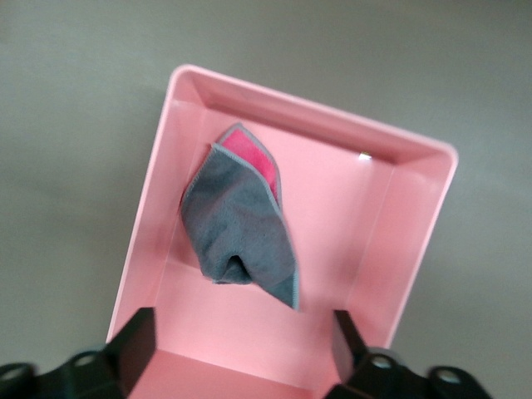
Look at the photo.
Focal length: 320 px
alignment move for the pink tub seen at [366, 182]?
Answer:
4.9 in right; 2.3 in up
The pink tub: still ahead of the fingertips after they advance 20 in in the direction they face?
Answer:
No
